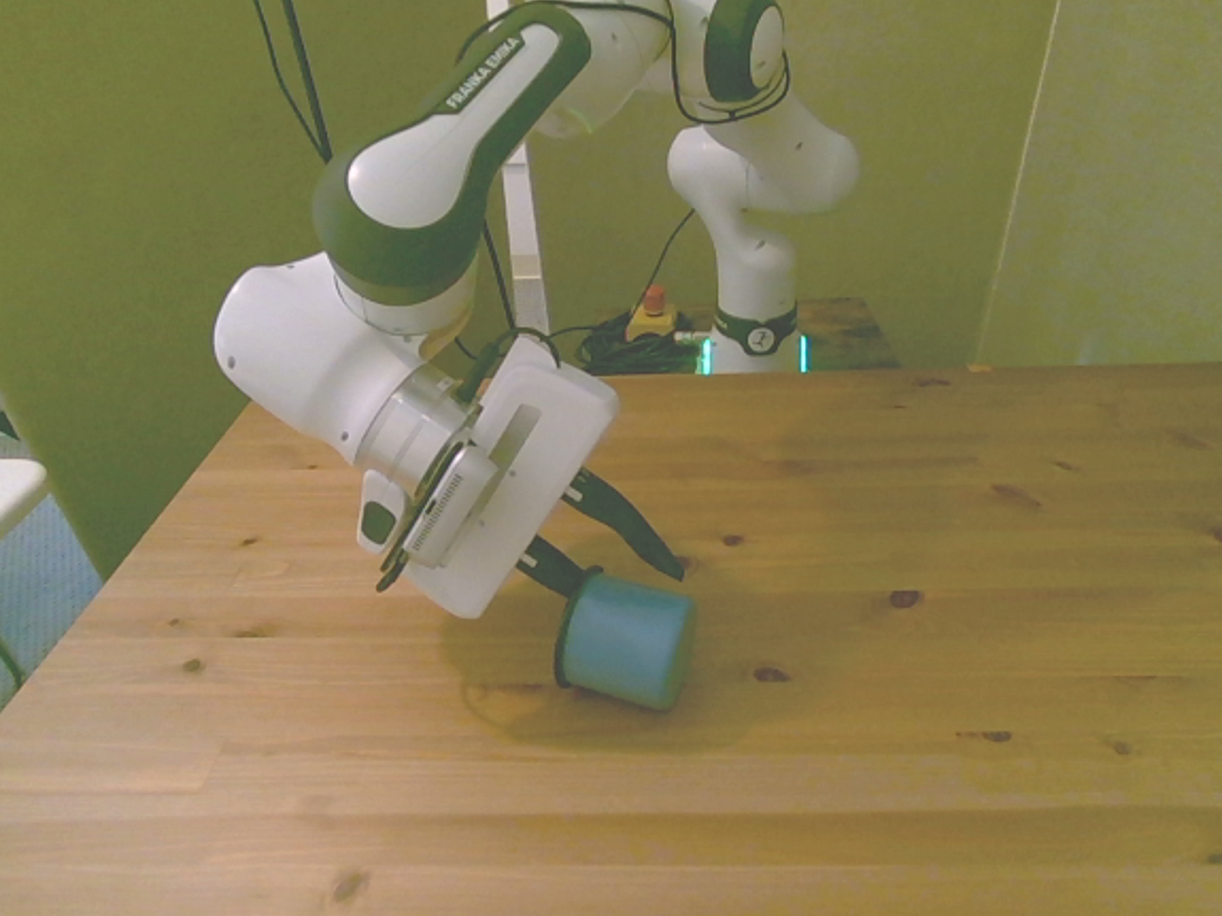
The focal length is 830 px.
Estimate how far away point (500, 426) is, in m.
0.538
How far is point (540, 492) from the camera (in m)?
0.549
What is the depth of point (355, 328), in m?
0.543
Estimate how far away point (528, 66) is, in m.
0.555
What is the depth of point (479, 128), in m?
0.519
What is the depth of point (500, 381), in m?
0.528
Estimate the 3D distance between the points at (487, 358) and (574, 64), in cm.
23.2
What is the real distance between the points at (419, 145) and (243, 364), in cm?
17.8
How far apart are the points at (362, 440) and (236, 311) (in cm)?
11.2
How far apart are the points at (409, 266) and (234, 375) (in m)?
0.149
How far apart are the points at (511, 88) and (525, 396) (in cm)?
20.3
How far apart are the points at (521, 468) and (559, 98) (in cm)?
27.0
